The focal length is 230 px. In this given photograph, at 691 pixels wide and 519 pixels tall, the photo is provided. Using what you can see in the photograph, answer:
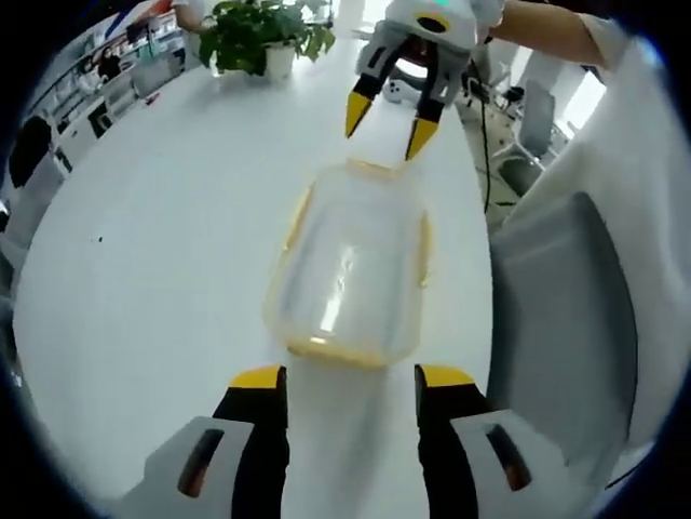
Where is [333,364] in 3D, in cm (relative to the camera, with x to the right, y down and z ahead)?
(-1.7, 9.6, 19.5)

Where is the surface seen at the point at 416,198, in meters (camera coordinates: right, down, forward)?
(0.092, -0.088, 0.309)

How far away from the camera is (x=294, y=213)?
0.871ft

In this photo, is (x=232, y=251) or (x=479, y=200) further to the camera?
(x=479, y=200)

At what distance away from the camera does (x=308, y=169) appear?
0.305 metres

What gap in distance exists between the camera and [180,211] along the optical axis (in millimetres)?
244

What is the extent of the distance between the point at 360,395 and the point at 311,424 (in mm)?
53

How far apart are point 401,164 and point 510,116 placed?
3.912m

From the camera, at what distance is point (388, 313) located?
0.227 m

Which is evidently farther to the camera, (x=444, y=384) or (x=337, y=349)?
(x=337, y=349)

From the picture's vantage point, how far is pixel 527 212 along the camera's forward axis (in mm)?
266

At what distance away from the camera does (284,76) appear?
0.429 m

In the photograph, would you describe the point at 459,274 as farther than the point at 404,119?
No

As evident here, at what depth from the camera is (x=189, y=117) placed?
14.15 inches

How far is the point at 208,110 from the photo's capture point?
1.227ft

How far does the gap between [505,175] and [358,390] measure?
4.011 feet

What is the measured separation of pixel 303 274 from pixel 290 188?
123 millimetres
